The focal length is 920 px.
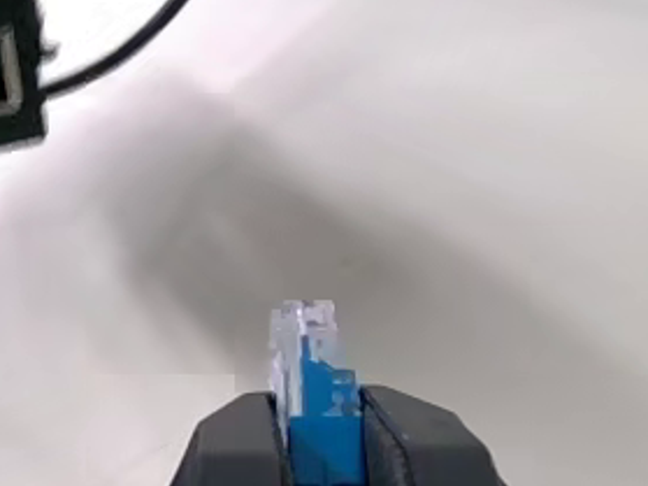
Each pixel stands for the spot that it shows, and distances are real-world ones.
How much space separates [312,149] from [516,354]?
0.113m

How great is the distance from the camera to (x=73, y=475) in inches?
9.47

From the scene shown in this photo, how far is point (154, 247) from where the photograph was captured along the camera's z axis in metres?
0.297

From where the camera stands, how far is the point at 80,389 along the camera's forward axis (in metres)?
0.265

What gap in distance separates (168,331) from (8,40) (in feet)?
0.389

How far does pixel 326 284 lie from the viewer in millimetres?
243

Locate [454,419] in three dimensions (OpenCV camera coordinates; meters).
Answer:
(0.012, 0.017, 0.087)

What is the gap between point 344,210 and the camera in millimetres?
262

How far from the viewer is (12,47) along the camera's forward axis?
164 mm

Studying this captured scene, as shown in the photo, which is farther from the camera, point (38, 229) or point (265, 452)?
point (38, 229)

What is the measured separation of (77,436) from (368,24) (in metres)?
0.169

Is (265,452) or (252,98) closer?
(265,452)

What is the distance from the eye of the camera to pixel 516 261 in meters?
0.218

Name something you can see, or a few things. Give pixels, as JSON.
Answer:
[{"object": "blue Ethernet cable", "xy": [319, 431]}]

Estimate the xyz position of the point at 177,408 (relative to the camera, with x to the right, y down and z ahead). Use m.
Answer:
(-0.039, 0.044, 0.238)

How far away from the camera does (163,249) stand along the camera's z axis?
294 millimetres

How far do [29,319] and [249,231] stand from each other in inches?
3.49
